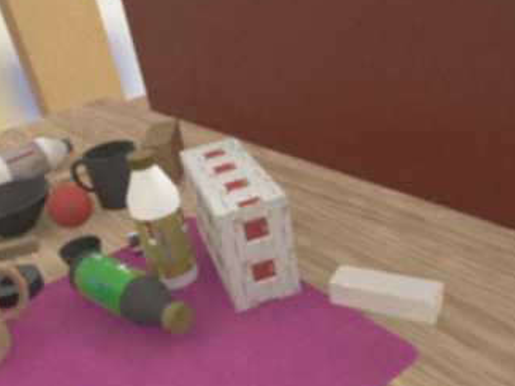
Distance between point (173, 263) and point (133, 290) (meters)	0.07 m
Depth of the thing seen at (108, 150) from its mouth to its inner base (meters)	0.08 m
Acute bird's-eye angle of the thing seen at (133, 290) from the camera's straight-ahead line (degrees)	45 degrees
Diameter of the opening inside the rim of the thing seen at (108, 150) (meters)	0.08 m
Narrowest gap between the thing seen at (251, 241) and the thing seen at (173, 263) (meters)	0.02 m
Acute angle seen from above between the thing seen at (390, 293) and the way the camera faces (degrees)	57 degrees
